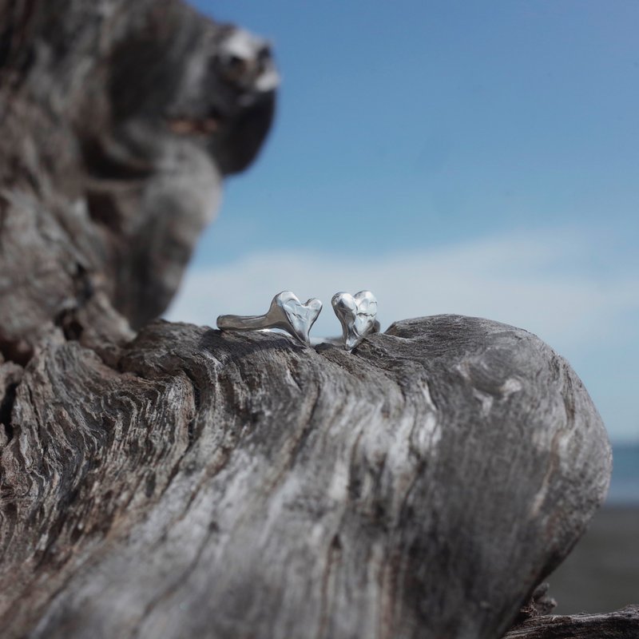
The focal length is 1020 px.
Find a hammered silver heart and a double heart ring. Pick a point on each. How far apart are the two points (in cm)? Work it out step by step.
Hammered silver heart: pixel (355, 316), depth ≈ 13.6 cm
Double heart ring: pixel (307, 315), depth ≈ 13.4 cm
Offset across the image ≈ 0.6 cm
Depth offset = 13.6 − 13.4 = 0.2 cm
Distance = √(offset across the image² + depth offset²) = √(0.6² + 0.2²) = 0.6 cm
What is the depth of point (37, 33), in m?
0.163
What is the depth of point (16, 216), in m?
0.167
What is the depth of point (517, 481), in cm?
10.5
